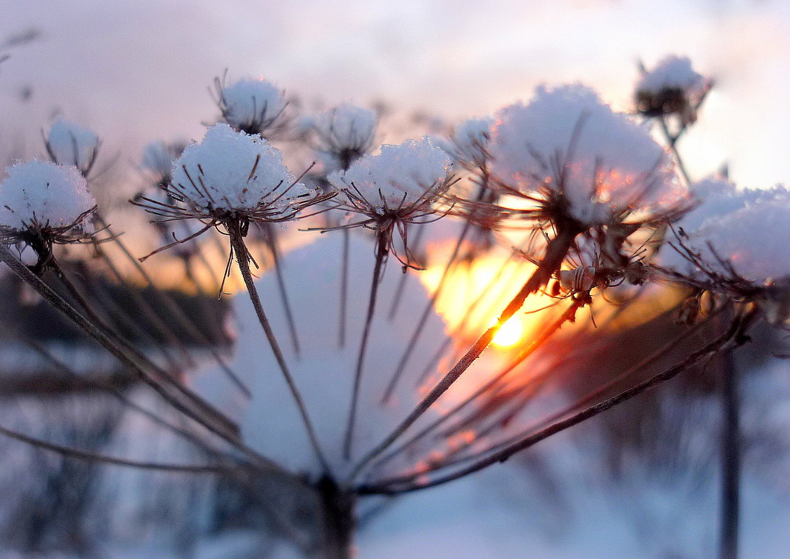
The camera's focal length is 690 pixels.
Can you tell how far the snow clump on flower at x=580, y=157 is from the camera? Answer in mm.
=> 80
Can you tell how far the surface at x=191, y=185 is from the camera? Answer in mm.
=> 86
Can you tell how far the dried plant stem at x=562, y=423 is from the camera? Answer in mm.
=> 93
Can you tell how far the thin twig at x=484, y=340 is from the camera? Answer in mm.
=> 87
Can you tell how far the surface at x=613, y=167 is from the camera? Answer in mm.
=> 79
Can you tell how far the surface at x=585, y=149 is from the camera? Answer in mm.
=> 80
